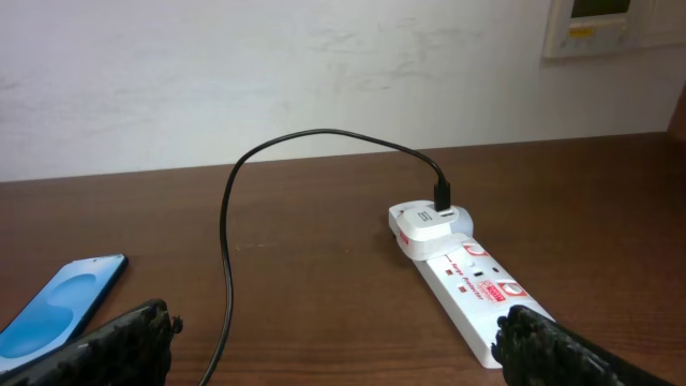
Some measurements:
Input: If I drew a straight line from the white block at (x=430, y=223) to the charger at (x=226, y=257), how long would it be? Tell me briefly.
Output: 224 mm
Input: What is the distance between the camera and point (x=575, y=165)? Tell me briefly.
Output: Around 502 mm.
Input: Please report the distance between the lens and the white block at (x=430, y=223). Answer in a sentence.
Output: That's 319 mm.
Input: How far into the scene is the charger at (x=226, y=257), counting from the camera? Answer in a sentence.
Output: The camera is 388 mm from the charger at (x=226, y=257).
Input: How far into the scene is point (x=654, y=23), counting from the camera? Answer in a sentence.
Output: It's 507 mm away.
